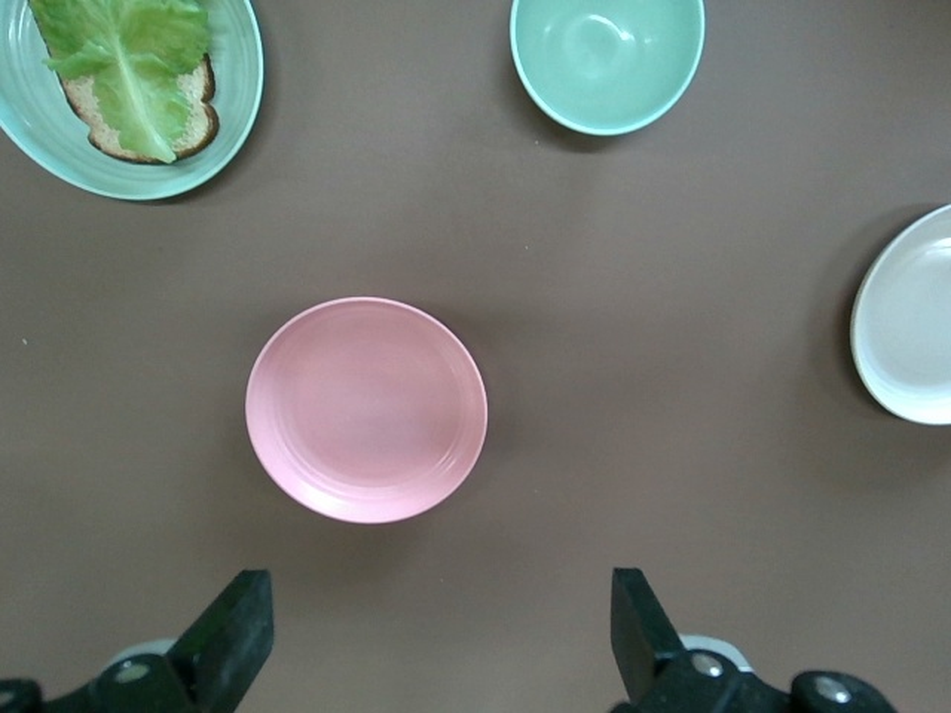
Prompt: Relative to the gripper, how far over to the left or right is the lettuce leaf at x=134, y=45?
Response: Just about 22.8 cm left.

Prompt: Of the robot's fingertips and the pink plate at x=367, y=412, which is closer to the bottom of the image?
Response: The robot's fingertips are closer to the bottom edge than the pink plate at x=367, y=412.

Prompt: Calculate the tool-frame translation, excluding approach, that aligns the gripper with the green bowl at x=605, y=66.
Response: Shift 10.4 cm right and 26.1 cm up.

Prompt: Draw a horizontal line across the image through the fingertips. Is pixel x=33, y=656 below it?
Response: Yes.

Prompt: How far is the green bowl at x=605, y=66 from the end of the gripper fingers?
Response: roughly 40.3 cm

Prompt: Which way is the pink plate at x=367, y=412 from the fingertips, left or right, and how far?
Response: Estimate: 8.8 cm left.

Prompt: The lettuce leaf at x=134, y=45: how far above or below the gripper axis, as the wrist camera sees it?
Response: 26.0 cm up relative to the gripper axis.

